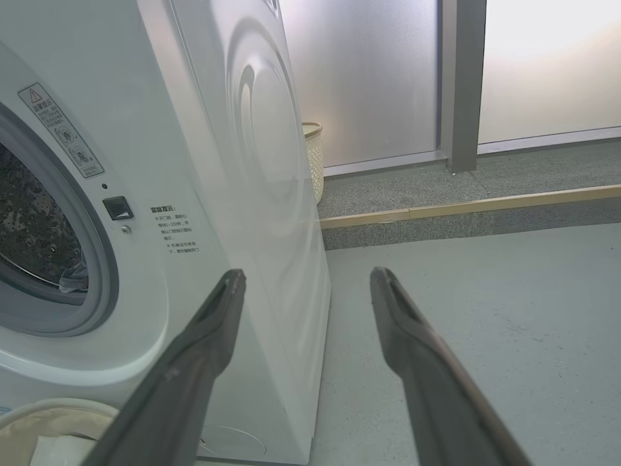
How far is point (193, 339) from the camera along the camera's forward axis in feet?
0.258

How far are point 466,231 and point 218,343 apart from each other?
1040mm

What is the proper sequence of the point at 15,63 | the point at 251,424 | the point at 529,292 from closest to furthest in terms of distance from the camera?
1. the point at 15,63
2. the point at 251,424
3. the point at 529,292

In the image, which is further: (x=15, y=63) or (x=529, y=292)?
(x=529, y=292)

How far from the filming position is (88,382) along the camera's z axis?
0.446 metres

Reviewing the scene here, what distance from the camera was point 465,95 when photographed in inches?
39.45

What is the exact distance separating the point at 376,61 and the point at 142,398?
4.050 feet

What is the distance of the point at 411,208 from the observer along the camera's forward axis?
98.2 cm

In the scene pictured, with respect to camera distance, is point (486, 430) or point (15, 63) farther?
point (15, 63)

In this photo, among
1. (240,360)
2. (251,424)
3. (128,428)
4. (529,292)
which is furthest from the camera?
(529,292)

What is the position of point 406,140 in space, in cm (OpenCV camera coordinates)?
(36.5, -35.6, 122.2)

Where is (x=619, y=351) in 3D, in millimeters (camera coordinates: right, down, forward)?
(589, 226, 590)

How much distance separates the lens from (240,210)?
0.329 meters

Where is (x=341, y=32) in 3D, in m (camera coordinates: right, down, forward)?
(0.102, -0.676, 1.061)

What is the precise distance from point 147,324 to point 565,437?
2.115 feet

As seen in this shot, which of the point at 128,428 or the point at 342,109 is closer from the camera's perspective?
the point at 128,428

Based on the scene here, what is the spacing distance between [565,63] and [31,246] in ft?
4.938

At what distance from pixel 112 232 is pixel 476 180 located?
106.2 centimetres

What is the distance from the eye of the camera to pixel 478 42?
929mm

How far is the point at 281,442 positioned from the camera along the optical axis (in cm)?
45.1

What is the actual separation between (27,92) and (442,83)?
114.6 cm

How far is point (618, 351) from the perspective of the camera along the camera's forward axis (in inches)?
23.17

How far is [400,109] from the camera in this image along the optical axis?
3.828 feet
